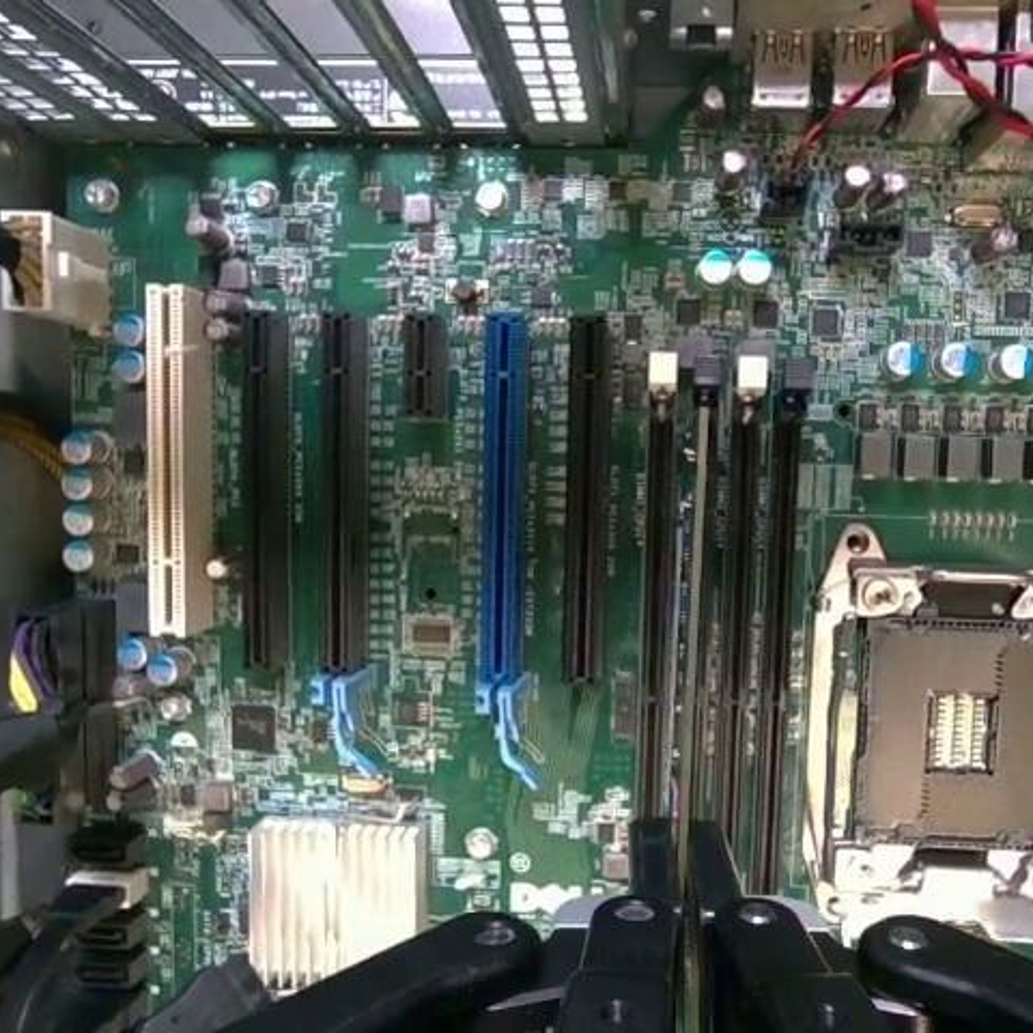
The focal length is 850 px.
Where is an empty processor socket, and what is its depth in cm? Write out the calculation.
Position in the image: (967, 722)
Opposite edges: (954, 844), (968, 623)
Span in pixels = sqrt((968 - 954)^2 + (844 - 623)^2) = 221 px
Actual span: about 5.7 cm
Distance = focal length * actual span / span in pixels = 850 * 5.7 / 221 = 21.9 cm
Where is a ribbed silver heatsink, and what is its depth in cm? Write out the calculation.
Position in the image: (336, 883)
Opposite edges: (250, 901), (427, 901)
Span in pixels = 427 - 250 = 177 px
Actual span: about 4.5 cm
Distance = focal length * actual span / span in pixels = 850 * 4.5 / 177 = 21.6 cm
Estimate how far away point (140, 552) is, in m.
0.222
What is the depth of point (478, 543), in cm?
21.8
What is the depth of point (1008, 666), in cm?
21.1
